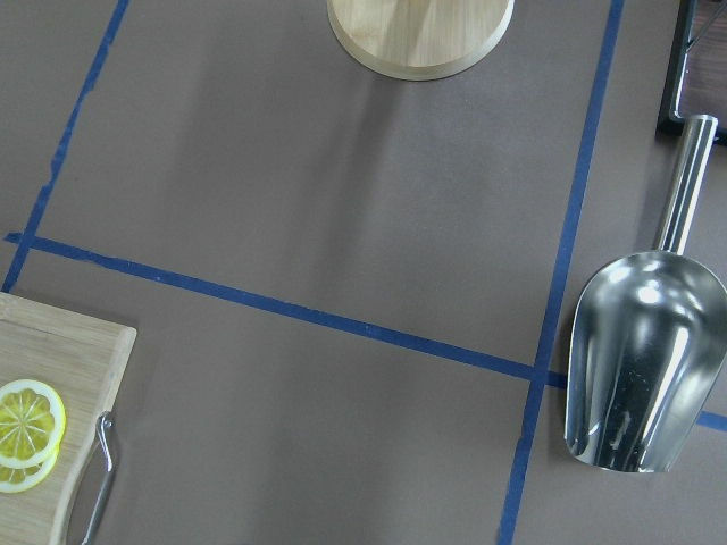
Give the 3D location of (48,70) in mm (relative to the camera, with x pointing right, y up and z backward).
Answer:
(-263, 166, -435)

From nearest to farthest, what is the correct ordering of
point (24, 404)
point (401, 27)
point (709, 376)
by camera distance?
1. point (709, 376)
2. point (24, 404)
3. point (401, 27)

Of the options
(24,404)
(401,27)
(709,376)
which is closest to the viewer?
(709,376)

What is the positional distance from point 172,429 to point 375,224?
208mm

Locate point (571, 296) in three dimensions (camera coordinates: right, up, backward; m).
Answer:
(0.148, -0.019, -0.376)

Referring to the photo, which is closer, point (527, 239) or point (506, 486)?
point (506, 486)

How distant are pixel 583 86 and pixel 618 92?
0.027 m

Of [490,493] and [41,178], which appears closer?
[490,493]

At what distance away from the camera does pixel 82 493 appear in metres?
0.365

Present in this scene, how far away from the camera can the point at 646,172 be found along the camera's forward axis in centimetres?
39.0

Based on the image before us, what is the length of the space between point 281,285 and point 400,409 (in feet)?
0.407

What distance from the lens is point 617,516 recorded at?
1.134ft

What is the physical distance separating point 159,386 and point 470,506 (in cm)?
23.3

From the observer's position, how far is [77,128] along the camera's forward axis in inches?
16.65

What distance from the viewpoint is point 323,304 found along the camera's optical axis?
0.384m

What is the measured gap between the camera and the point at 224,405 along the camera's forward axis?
0.374m

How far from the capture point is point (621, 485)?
1.145 feet

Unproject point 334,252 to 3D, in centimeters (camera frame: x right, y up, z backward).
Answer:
(-2.3, 1.4, -39.1)

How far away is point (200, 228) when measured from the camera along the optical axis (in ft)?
1.314

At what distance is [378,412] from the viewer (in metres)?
0.367

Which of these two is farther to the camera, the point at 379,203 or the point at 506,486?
the point at 379,203

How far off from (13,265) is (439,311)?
32.7cm

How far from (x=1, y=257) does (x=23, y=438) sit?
14.2 centimetres
